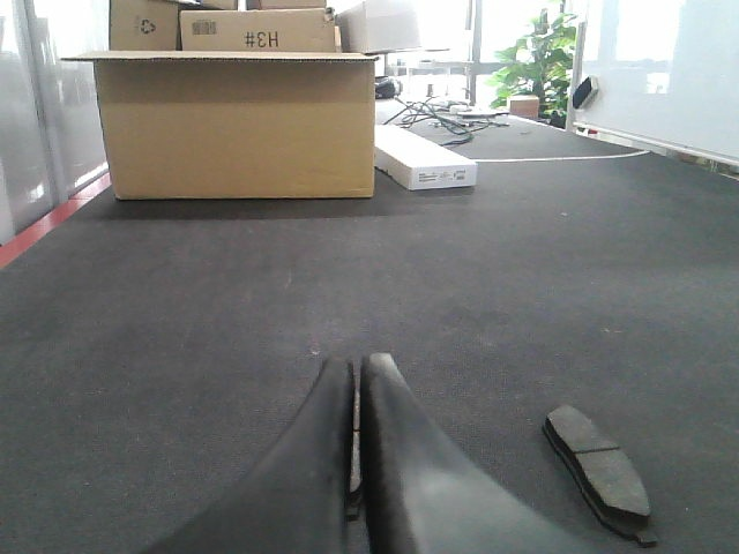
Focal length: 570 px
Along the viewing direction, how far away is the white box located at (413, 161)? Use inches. about 44.1 inches
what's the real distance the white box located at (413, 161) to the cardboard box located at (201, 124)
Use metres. about 0.409 metres
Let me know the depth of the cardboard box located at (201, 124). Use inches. about 37.7 inches
